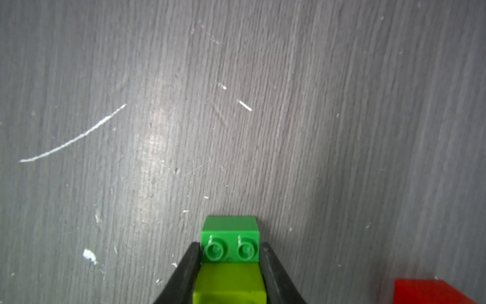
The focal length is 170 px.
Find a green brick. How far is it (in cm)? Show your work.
Location: (230, 234)
Edge pixels: (201, 239), (259, 239)
Apparent size = 259 - 201 = 58 px
Actual size ≈ 3.1 cm
Distance from the camera = focal length × actual size / apparent size = 170 × 3.1 / 58 = 9.1 cm
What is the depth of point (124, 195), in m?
0.111
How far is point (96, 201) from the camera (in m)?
0.112
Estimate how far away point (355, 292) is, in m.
0.112
